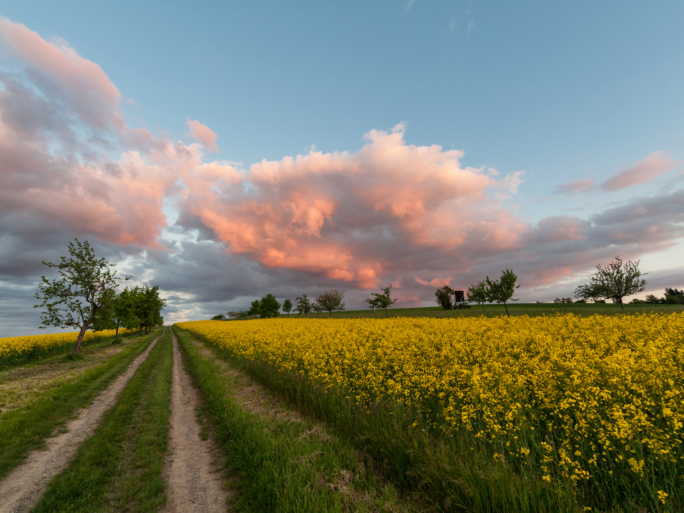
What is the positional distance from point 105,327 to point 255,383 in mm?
23324

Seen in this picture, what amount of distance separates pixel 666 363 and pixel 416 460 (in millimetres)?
5664

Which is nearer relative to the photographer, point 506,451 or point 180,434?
point 506,451

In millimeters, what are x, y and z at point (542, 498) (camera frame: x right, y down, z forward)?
(2549, 3091, 3579)

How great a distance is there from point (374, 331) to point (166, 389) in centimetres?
1071

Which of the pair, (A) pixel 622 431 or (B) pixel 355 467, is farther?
(B) pixel 355 467

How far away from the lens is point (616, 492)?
348 centimetres

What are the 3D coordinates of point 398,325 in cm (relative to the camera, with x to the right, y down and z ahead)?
(410, 508, 2078)

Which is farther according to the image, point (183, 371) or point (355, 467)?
point (183, 371)

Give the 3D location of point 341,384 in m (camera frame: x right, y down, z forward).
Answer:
(0.01, 3.75, 8.45)

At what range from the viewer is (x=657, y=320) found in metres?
11.4

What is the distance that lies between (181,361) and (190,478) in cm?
1933

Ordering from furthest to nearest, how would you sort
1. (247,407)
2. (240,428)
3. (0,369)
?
(0,369) → (247,407) → (240,428)

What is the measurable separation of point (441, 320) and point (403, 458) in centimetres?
1808

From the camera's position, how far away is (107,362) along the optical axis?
21568 mm

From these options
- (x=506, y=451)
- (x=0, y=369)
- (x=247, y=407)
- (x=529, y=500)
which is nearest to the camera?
(x=529, y=500)

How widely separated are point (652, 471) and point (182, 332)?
2919 inches

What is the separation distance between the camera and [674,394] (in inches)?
177

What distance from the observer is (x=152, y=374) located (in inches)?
687

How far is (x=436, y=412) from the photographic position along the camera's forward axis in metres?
6.19

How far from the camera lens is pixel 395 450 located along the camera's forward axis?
519 centimetres

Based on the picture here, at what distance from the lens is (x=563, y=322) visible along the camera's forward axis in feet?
45.5

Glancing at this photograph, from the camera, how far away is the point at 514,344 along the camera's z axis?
386 inches
